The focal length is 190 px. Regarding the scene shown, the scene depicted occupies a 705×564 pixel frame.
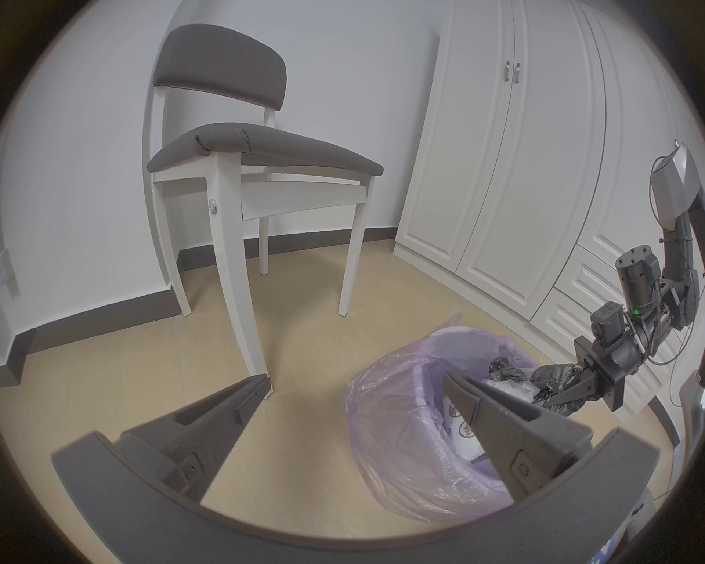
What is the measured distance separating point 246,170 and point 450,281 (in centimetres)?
102.6

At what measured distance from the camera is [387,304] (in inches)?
27.41

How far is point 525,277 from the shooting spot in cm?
59.2

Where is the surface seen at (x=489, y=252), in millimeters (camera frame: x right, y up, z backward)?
(583, 132, -694)

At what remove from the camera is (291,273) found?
76.1 centimetres

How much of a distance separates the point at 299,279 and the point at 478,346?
641 mm

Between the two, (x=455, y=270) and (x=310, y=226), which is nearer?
(x=455, y=270)

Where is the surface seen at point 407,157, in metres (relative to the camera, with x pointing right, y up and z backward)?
(0.359, 0.814, -1.063)

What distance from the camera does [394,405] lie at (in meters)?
0.17

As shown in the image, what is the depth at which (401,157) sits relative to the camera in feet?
3.40

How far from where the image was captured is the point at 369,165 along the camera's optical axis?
0.31m

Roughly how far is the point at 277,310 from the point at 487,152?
100.1 cm

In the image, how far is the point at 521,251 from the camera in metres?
0.59

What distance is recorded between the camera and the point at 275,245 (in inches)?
33.70

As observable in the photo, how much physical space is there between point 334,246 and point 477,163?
828mm

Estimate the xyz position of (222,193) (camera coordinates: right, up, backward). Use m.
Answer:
(-0.115, 0.081, -0.140)

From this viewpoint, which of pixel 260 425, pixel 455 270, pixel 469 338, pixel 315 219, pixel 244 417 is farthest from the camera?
pixel 315 219

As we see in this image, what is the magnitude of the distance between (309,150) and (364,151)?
89.5cm

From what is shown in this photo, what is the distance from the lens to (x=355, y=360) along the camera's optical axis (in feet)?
1.53

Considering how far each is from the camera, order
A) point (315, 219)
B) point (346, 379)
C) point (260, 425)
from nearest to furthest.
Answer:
point (260, 425)
point (346, 379)
point (315, 219)

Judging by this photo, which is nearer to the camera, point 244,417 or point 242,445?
point 244,417

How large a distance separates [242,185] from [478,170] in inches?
34.73

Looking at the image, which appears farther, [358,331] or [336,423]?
[358,331]
